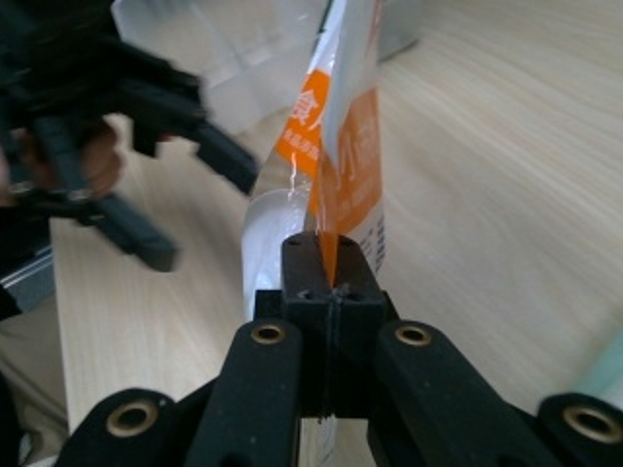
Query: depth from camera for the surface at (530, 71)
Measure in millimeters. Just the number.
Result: 315
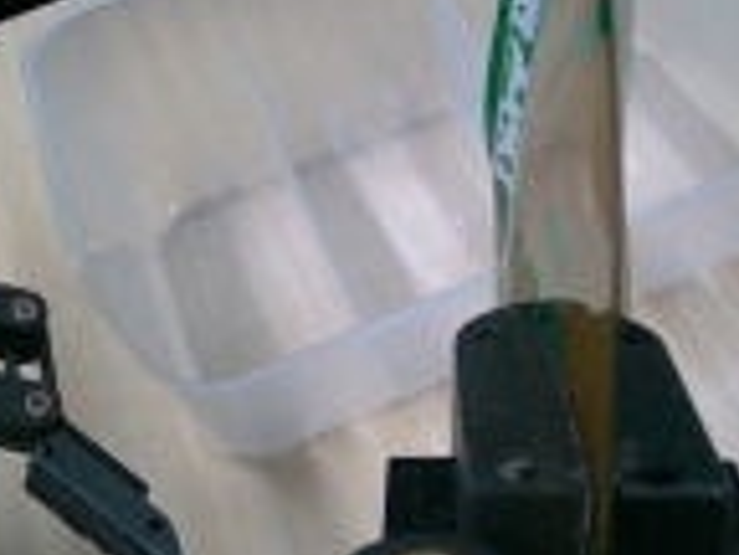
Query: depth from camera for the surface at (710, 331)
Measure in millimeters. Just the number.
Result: 353
